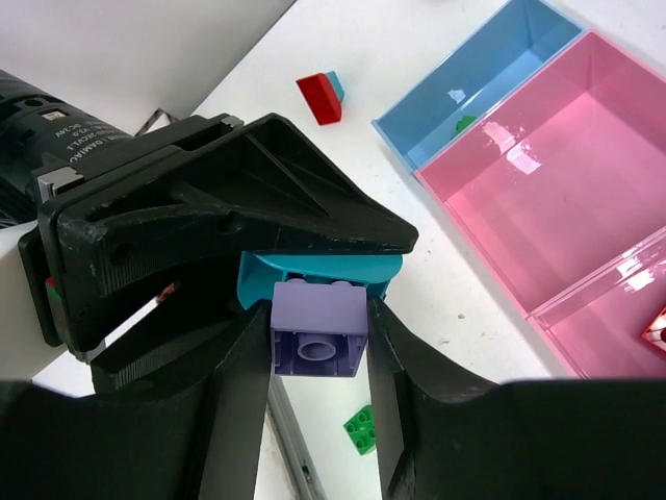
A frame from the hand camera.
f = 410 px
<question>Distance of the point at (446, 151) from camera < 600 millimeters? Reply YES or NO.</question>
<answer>YES</answer>
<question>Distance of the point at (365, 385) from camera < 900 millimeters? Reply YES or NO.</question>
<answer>YES</answer>
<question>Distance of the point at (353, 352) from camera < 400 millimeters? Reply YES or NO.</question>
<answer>YES</answer>
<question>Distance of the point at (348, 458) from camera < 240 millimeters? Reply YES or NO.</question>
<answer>NO</answer>
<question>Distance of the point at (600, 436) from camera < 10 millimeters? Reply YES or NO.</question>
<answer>NO</answer>
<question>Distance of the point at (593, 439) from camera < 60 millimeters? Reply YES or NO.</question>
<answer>YES</answer>
